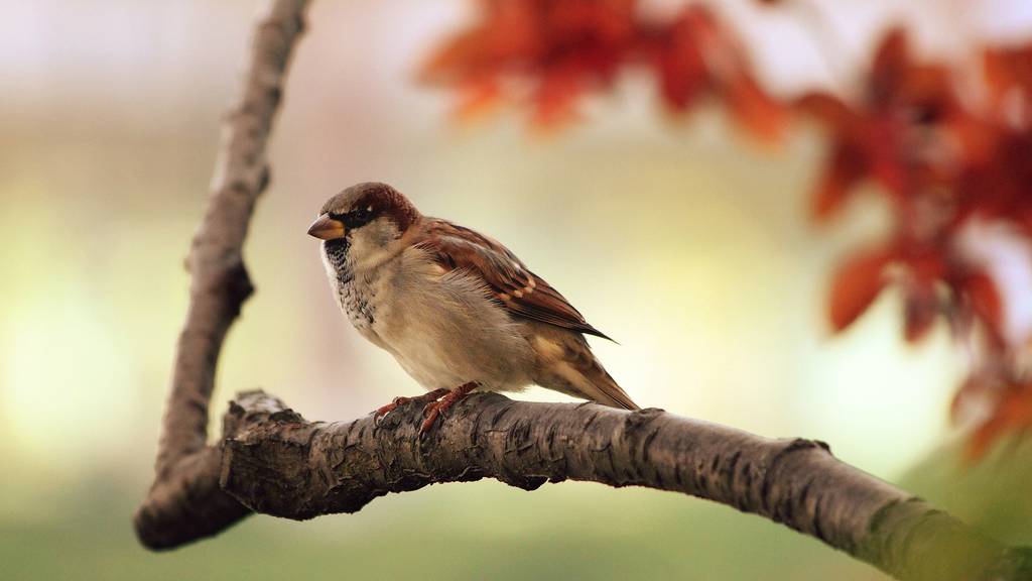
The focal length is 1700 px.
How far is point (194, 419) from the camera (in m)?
0.613
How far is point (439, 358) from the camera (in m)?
0.645
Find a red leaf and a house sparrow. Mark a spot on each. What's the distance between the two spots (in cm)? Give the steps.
Red leaf: pixel (858, 285), depth ~ 67.8 cm
House sparrow: pixel (452, 306), depth ~ 65.6 cm
Gap in the image plane ~ 16.1 cm
Depth gap = 67.8 - 65.6 = 2.2 cm
Distance = sqrt(gap in the image plane**2 + depth gap**2) = sqrt(16.1**2 + 2.2**2) = 16.2 cm
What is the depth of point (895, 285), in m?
0.690
